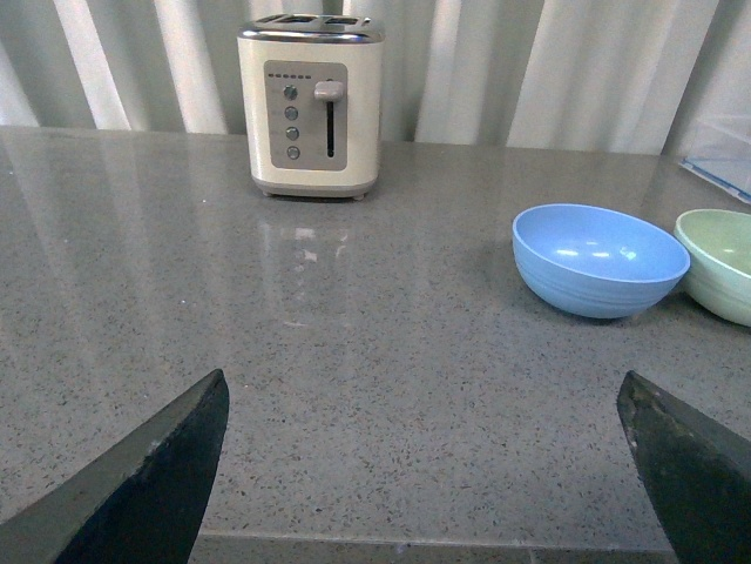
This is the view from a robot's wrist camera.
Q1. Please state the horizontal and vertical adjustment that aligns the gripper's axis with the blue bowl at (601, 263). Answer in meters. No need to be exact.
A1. 0.20 metres to the right and 0.12 metres down

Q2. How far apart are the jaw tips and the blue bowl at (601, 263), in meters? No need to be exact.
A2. Approximately 0.38 metres

